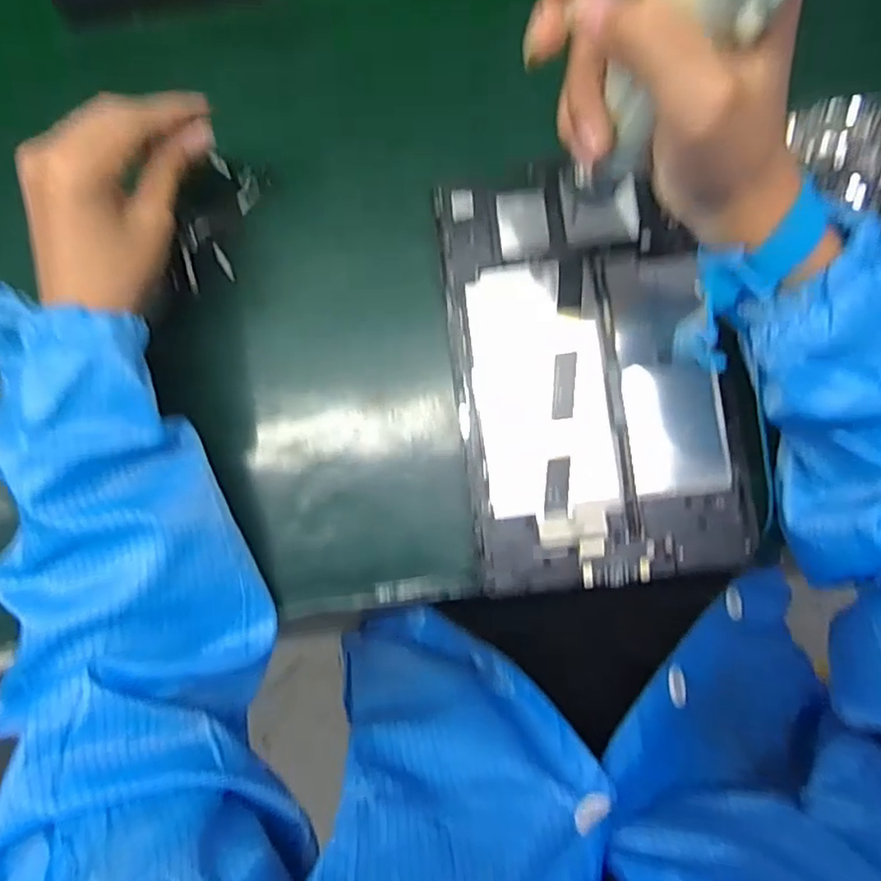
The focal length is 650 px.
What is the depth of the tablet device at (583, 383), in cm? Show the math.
Endpoints: (562, 174), (613, 587)
Actual size ≈ 23.6 cm
Size in pixels = sqrt((613 - 562)^2 + (587 - 174)^2) = 416 px
Depth = focal length * actual size / size in pixels = 650 * 23.6 / 416 = 36.9 cm
